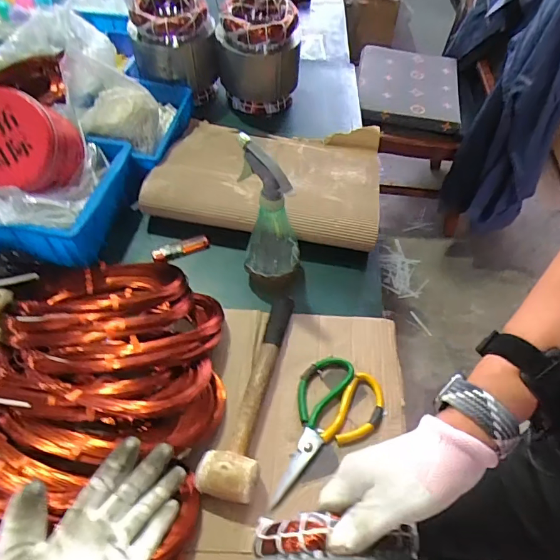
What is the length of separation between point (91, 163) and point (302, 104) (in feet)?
1.484

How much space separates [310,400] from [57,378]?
294mm

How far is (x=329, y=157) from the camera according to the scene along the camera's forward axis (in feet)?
2.586

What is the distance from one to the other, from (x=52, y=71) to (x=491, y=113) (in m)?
1.151

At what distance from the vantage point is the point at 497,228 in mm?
1649

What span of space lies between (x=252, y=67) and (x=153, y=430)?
2.123 ft

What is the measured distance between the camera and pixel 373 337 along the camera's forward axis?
595 mm

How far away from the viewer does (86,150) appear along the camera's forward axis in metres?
0.668

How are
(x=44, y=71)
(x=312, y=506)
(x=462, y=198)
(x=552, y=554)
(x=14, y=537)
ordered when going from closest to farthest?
(x=14, y=537), (x=312, y=506), (x=552, y=554), (x=44, y=71), (x=462, y=198)

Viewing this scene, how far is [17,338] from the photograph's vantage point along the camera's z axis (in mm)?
504

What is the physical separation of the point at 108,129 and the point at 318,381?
0.507 meters

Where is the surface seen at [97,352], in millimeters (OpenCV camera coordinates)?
(-202, 81, 489)

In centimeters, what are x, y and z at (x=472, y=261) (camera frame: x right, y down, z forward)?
(80.7, -7.6, 179.1)

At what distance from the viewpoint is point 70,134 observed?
66.3cm

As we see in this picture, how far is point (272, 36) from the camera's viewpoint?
2.576 feet

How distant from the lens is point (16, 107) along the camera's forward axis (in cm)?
58.9

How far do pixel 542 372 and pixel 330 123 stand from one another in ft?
2.555

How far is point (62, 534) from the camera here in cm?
39.1

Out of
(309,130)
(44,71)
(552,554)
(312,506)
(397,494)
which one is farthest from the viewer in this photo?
(309,130)

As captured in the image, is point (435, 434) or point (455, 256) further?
point (455, 256)

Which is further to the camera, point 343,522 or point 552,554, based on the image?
point 552,554

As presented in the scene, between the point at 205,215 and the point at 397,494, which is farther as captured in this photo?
the point at 205,215

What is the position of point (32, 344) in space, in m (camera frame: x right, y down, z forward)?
(-0.278, 0.073, 0.499)
